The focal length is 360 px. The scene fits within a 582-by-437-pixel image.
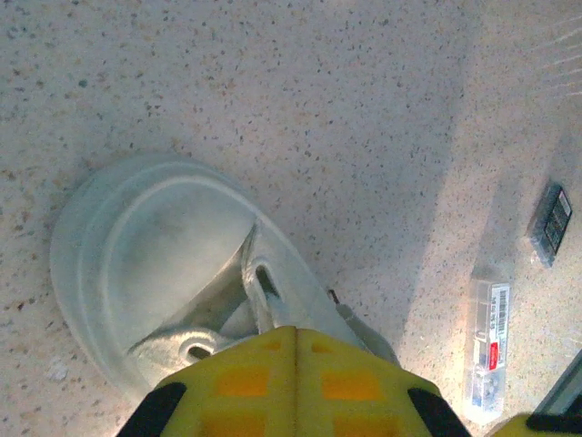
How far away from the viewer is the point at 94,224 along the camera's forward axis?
0.123 metres

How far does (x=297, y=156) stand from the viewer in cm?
21.4

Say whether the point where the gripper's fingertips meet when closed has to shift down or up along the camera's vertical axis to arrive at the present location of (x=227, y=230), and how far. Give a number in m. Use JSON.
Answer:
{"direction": "up", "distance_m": 0.029}

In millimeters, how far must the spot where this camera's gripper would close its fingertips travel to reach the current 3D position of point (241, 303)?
50

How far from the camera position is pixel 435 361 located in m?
0.294

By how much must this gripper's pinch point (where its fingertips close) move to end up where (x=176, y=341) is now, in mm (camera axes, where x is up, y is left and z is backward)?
(-11, 43, -36)

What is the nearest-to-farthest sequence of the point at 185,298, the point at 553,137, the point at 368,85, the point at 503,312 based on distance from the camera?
the point at 185,298 < the point at 368,85 < the point at 503,312 < the point at 553,137

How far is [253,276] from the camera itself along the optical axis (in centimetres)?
13.8

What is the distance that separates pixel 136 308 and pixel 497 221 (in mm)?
338

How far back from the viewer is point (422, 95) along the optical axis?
0.276 meters

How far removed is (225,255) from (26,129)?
9.6cm

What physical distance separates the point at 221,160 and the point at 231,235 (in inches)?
2.53

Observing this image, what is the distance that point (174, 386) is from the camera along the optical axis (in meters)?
0.063

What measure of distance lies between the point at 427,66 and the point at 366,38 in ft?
0.224

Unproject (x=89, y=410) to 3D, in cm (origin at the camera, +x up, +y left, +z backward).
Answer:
(-8.6, 9.0, -15.7)

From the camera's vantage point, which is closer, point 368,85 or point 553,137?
point 368,85

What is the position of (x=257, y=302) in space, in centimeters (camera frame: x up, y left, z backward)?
(-3.3, 1.3, -13.7)

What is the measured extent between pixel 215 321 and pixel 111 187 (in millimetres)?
63

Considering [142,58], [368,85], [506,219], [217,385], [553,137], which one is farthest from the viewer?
[553,137]

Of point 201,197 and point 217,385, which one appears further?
point 201,197

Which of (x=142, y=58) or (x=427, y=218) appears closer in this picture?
(x=142, y=58)

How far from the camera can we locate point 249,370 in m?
0.071

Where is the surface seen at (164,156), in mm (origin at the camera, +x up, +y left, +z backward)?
(30, 61, -170)

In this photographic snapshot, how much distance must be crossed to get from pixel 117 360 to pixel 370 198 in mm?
183

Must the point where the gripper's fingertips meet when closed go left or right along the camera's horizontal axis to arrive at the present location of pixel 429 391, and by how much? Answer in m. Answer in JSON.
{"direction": "right", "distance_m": 0.023}

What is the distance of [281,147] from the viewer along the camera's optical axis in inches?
8.18

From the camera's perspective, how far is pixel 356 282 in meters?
0.243
